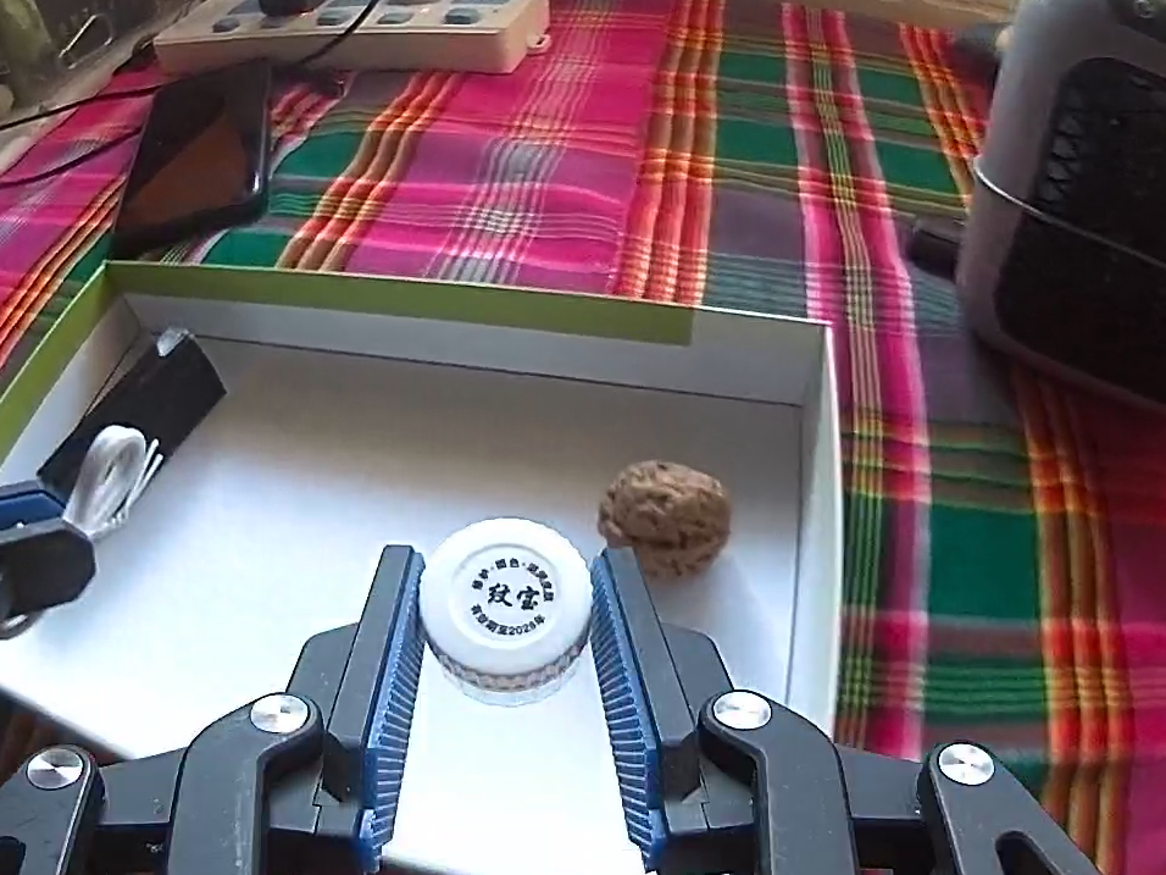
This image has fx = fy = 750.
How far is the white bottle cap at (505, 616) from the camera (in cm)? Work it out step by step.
Physical span ~ 2.8 cm
Edge pixels: (505, 519), (505, 701)
Apparent span = 701 - 519 = 182 px
Distance from the camera = focal length * physical span / apparent span = 750 * 2.8 / 182 = 11.5 cm
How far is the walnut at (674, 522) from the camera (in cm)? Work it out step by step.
Physical span ~ 3.0 cm
Edge pixels: (614, 482), (718, 552)
Apparent span = sqrt((718 - 614)**2 + (552 - 482)**2) = 125 px
Distance from the camera = focal length * physical span / apparent span = 750 * 3.0 / 125 = 18.0 cm
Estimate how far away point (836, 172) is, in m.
0.290
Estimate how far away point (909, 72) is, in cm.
34.7
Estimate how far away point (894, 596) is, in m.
0.170
